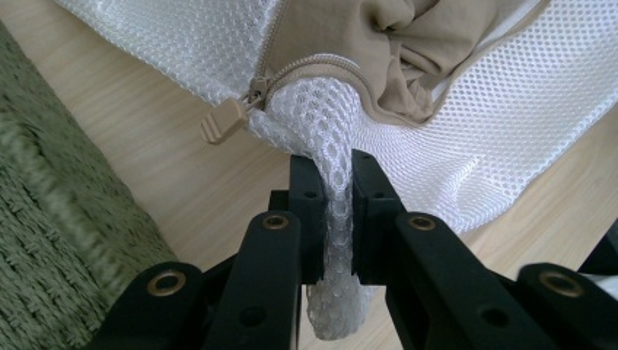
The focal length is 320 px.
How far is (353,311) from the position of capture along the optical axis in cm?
10.6

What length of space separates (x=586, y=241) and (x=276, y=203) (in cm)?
29.9

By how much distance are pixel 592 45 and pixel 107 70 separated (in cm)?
30.8

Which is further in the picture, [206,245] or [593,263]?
[593,263]

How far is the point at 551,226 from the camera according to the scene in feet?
0.841

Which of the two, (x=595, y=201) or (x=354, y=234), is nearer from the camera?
(x=354, y=234)

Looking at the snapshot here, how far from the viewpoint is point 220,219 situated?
0.201 m

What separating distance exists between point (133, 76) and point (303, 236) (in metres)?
0.188

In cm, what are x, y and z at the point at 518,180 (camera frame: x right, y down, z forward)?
(11.6, 0.3, 17.2)

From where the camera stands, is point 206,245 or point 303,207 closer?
point 303,207

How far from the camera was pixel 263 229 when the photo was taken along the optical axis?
0.073m

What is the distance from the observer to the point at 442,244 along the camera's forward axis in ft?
0.219

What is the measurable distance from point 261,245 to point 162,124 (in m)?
0.169

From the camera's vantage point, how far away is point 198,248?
194mm

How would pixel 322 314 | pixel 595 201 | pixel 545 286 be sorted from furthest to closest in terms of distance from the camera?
pixel 595 201 → pixel 322 314 → pixel 545 286

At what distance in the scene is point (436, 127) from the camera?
0.623 feet

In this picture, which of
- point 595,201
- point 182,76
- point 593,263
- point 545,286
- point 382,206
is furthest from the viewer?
point 593,263

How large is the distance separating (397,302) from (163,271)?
0.173 feet

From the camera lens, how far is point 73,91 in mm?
199

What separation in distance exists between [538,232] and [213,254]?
0.824ft

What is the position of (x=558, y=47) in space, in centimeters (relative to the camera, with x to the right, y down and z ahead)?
(16.0, -8.1, 19.9)

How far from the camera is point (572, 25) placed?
19.5 centimetres

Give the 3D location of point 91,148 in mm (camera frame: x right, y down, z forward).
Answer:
(-123, -15, 178)
